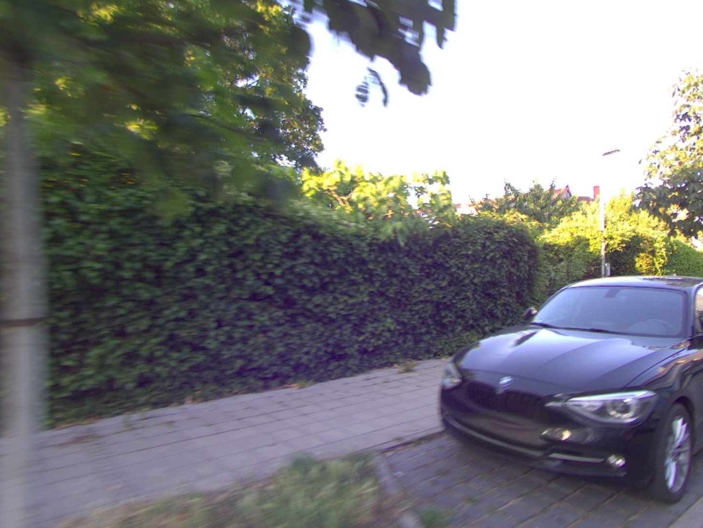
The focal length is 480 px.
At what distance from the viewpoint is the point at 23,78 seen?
2.19 m

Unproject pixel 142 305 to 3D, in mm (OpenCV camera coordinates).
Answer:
(-2248, 437, 5344)

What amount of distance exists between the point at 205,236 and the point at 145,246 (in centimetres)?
62

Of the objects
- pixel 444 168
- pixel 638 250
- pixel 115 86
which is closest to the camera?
pixel 115 86

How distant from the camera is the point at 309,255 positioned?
6.56 metres

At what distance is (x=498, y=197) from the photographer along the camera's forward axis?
20759 millimetres

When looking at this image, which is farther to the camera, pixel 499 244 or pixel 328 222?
pixel 499 244

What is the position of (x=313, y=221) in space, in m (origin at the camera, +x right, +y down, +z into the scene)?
(-0.51, -0.55, 6.53)

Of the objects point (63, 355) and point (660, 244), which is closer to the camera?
point (63, 355)

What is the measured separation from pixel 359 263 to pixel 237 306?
2013mm

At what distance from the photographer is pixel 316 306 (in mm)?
6627

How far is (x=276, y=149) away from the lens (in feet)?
8.95

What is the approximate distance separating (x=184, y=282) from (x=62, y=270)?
114cm

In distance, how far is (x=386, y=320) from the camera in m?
7.51

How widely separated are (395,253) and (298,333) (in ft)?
6.75

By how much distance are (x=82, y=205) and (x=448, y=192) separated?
5.51m

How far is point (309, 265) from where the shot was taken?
21.4ft

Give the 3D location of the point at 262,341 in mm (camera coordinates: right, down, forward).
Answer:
(-1124, 950, 6210)

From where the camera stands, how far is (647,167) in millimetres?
9089

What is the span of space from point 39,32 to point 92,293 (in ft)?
14.3

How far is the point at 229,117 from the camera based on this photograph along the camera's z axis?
2.56m

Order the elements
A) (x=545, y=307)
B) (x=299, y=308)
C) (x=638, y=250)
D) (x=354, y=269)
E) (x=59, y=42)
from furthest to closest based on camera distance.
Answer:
1. (x=638, y=250)
2. (x=354, y=269)
3. (x=299, y=308)
4. (x=545, y=307)
5. (x=59, y=42)

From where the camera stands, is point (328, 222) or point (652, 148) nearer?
point (328, 222)
